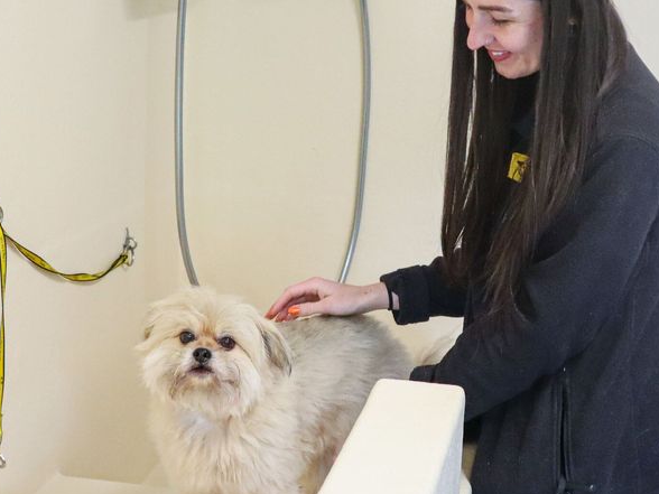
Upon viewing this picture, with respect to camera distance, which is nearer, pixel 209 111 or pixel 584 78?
pixel 584 78

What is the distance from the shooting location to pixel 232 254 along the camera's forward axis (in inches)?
97.7

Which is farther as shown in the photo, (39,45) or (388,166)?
(388,166)

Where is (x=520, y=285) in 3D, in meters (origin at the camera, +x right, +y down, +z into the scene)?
(0.24, 0.05, 1.31)

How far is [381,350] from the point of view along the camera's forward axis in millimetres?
1899

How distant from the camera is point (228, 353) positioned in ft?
5.52

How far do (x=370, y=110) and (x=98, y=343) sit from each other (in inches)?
30.6

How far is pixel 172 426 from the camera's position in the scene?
1.77 meters

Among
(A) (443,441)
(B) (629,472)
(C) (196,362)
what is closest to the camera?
(A) (443,441)

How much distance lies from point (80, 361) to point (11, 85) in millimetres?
621

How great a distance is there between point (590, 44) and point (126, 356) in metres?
1.40

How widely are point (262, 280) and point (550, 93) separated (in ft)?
4.42

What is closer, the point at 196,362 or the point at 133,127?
the point at 196,362

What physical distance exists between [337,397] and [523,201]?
2.17 ft

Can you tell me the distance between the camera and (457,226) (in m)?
1.55

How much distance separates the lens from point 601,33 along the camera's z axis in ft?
4.05

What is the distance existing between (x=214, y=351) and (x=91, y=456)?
0.64 meters

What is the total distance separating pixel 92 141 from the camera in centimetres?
202

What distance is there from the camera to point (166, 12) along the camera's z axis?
7.47 ft

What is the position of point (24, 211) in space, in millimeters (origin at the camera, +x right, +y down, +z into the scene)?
(-512, -60, 1754)

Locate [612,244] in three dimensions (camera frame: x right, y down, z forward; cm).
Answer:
(33, 0, 120)

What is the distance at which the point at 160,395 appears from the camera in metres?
1.73

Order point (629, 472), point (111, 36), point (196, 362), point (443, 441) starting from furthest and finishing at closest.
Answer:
point (111, 36)
point (196, 362)
point (629, 472)
point (443, 441)
